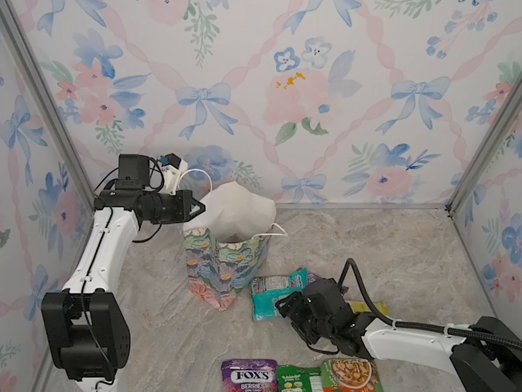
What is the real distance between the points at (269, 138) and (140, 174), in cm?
47.9
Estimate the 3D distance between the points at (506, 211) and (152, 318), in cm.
99.1
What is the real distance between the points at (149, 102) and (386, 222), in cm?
78.5
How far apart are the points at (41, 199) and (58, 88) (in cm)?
28.6
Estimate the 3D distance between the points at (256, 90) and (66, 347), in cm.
76.0
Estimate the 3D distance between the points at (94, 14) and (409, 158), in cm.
91.3
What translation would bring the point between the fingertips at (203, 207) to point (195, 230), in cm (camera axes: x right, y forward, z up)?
-1.0, -6.1, -5.7
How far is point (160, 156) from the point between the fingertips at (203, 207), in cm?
15.5
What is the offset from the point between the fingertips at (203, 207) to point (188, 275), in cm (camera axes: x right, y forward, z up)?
-4.8, 6.7, -16.7
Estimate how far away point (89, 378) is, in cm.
54.5
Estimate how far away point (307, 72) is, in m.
0.937
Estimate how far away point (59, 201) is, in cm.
106.1
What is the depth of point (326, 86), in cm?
96.1
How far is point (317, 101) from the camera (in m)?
0.996
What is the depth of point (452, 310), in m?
0.997
